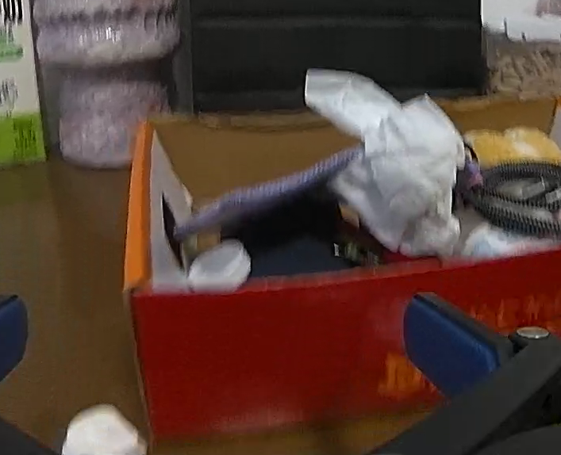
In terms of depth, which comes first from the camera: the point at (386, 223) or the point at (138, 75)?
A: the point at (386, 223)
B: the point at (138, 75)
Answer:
A
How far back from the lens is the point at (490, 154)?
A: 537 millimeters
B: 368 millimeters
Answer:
B
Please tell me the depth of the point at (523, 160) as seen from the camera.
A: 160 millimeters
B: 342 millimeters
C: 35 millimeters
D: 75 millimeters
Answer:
B
